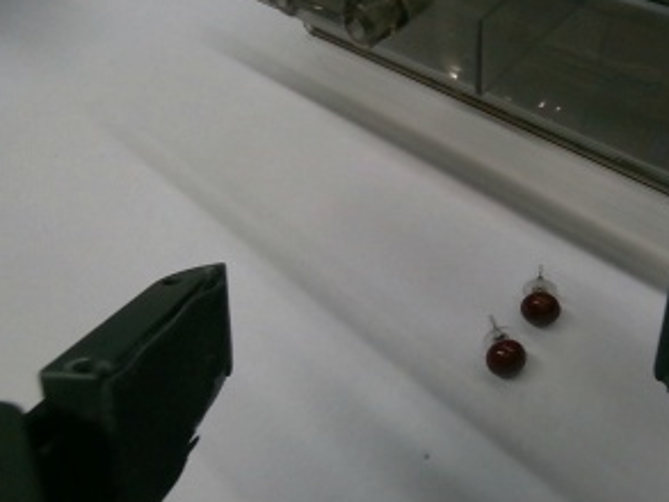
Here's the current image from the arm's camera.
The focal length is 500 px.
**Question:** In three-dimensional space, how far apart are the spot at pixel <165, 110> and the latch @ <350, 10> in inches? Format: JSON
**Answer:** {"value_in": 6.4}

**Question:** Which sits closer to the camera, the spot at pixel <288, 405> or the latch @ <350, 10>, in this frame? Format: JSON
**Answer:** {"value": "latch @ <350, 10>"}

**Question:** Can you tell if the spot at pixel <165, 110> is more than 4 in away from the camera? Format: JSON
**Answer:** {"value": true}

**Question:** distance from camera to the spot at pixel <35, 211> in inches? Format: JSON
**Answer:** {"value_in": 8.6}

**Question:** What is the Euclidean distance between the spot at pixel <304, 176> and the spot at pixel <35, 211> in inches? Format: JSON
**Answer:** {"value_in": 4.5}

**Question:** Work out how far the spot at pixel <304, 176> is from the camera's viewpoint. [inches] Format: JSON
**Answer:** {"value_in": 7.9}

